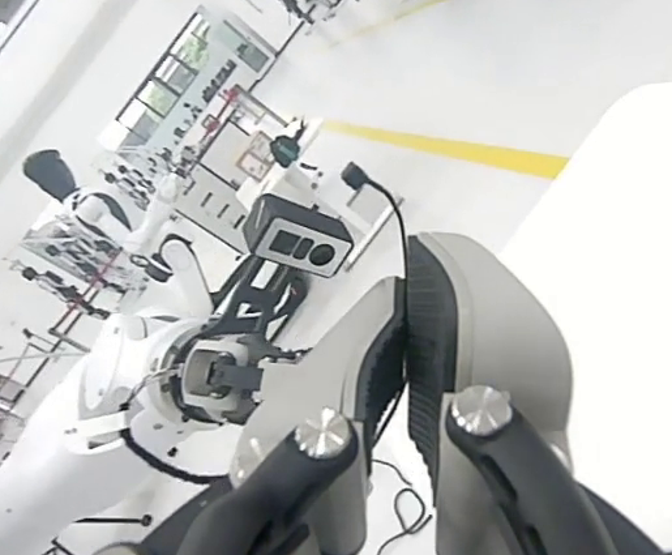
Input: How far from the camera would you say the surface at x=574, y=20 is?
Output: 2.57 metres
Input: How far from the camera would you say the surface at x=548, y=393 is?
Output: 0.09 metres
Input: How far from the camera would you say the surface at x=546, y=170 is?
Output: 2.09 metres
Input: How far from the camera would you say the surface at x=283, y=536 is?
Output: 0.08 metres
